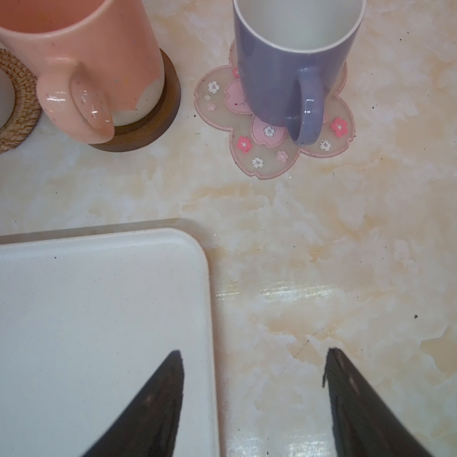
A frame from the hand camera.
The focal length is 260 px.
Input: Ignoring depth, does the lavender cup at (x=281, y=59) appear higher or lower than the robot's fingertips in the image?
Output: higher
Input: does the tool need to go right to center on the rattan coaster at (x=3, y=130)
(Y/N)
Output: N
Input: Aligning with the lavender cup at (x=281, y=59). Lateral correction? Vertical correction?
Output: 1.7 cm to the right and 10.1 cm up
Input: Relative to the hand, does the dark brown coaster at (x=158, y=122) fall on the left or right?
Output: left
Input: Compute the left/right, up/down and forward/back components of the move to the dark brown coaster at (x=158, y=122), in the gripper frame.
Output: 8.7 cm to the left, 5.9 cm up and 18.0 cm forward
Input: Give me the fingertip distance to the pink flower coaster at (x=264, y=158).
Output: 17.6 cm
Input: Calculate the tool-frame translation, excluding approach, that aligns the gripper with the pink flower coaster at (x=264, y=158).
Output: 1.0 cm to the right and 3.1 cm up
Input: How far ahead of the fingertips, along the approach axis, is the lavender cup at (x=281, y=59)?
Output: 12.3 cm
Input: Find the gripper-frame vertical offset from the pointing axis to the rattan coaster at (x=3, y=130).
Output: 5.3 cm up
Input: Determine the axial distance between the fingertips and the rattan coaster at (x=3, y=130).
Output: 17.6 cm
